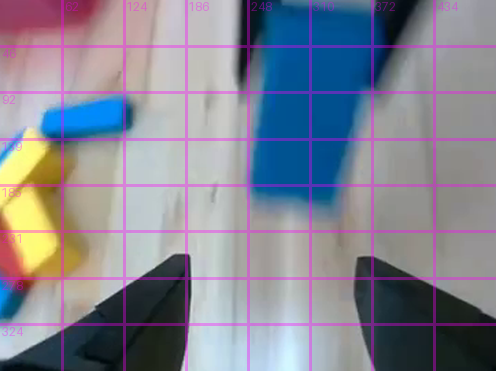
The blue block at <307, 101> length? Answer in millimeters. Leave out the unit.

59

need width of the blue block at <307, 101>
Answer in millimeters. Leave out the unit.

27

